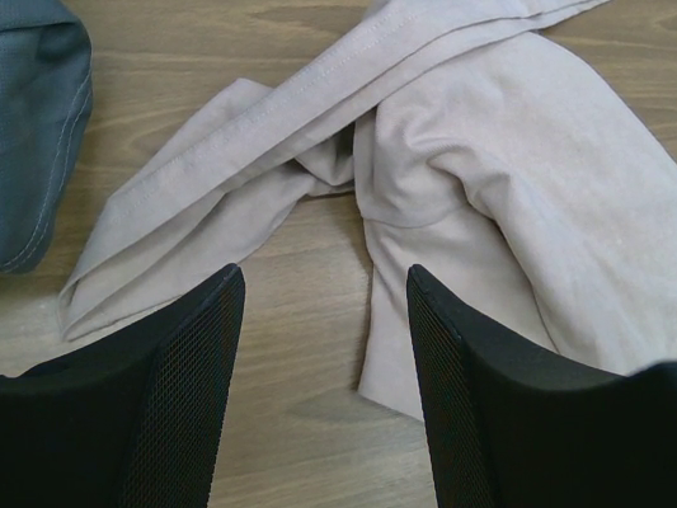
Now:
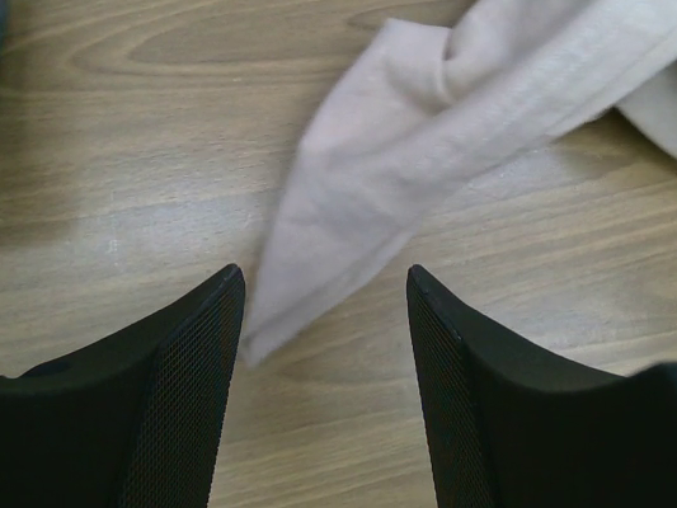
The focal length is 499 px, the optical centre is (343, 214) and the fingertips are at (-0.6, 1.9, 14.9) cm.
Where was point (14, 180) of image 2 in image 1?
[75, 237]
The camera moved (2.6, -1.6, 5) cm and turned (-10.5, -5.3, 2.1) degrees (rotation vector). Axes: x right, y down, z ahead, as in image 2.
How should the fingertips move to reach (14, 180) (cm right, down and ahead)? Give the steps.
Match in image 1: (75, 237)
Lens distortion: small
Corrected for the turn = (75, 237) rotated by (10.5, 5.3, -2.1) degrees = (130, 155)
Disparity in x = 130 - 14 = 116 px
Pixels from centre = 130 - 343 = -213 px
Depth = (focal length * move right - pixels from centre * move ahead) / disparity = (499 * 2.6 - (-213) * 5) / 116 = (1297.4 - (-1065)) / 116 = 2362.4 / 116 = 20.4 cm
Right of the camera ~ -13.7 cm
Down from the camera ~ -1.4 cm
From the fingertips = (right, down, depth) - fingertips = (-13.7, -1.4, 20.4) - (-0.6, 1.9, 14.9) = (-13.1, -3.3, 5.5) cm
Between the fingers? no
